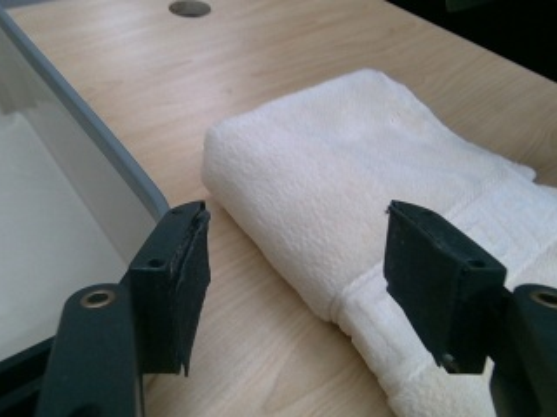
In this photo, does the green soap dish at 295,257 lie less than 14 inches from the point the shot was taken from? Can't see any green soap dish
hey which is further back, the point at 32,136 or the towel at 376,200 The point at 32,136
